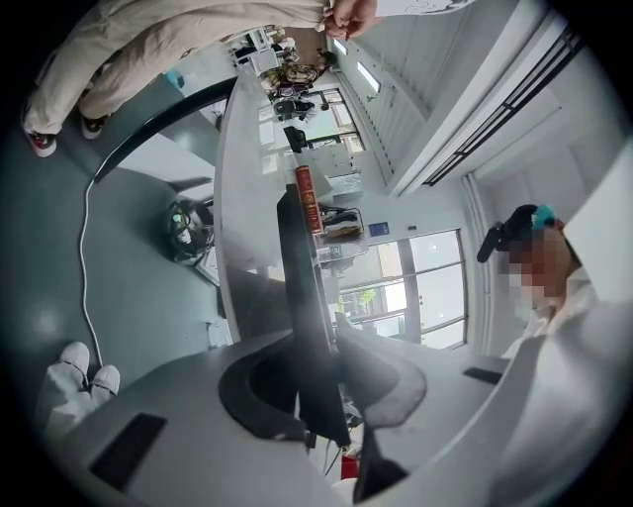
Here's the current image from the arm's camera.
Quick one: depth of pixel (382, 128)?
8.0 feet

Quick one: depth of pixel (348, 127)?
10.1 feet

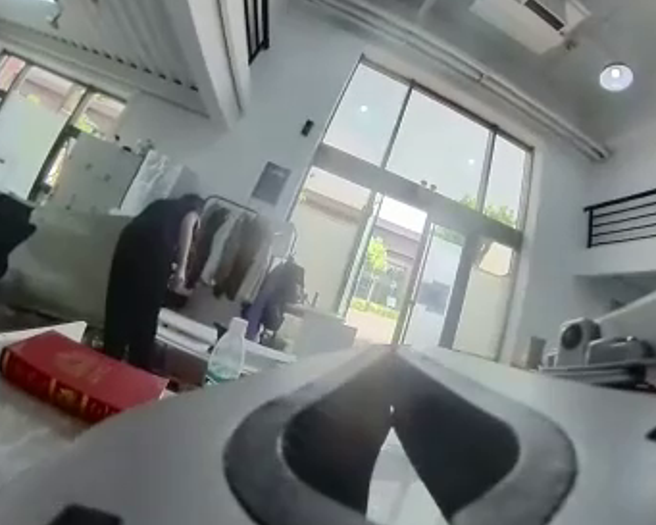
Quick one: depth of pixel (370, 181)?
10.6 feet

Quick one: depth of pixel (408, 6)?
8.3 feet

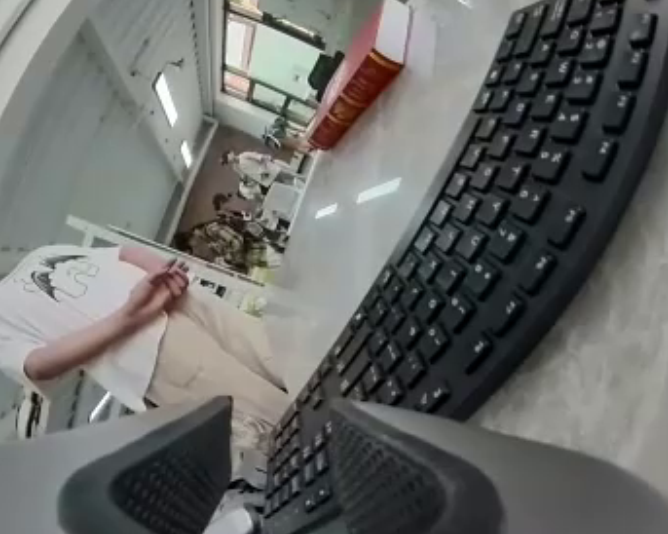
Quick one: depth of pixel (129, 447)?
0.2 feet

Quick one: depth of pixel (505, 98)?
0.4 feet

